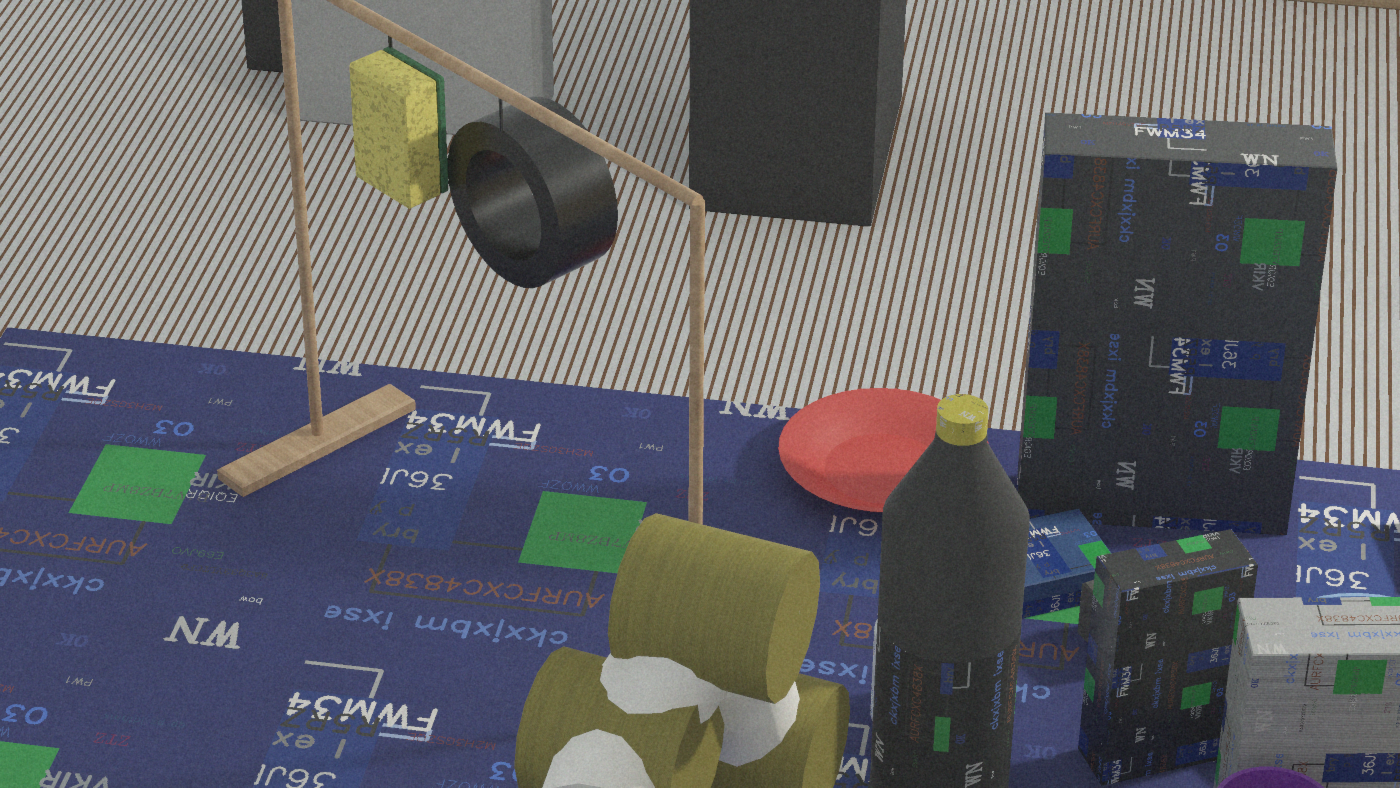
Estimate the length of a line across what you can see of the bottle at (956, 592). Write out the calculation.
Actual size ≈ 8.6 cm
Edges: (879, 589), (1023, 596)
Size in the image = √((1023 - 879)² + (596 - 589)²) = 144 px
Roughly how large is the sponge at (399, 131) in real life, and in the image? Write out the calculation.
Actual size ≈ 10.0 cm
Edges: (395, 49), (404, 205)
Size in the image = √((404 - 395)² + (205 - 49)²) = 156 px
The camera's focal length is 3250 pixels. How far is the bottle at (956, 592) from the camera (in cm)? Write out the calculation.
Depth = focal length · actual size / size in the image = 3250 · 8.6 / 144 = 194.1 cm
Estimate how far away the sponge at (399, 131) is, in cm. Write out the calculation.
Depth = focal length · actual size / size in the image = 3250 · 10.0 / 156 = 208.3 cm
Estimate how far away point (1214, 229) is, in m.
2.17
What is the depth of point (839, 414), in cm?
240.5
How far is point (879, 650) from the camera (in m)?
1.99
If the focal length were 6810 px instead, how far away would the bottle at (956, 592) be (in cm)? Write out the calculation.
Depth = focal length · actual size / size in the image = 6810 · 8.6 / 144 = 406.7 cm
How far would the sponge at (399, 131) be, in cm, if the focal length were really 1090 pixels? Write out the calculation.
Depth = focal length · actual size / size in the image = 1090 · 10.0 / 156 = 69.9 cm
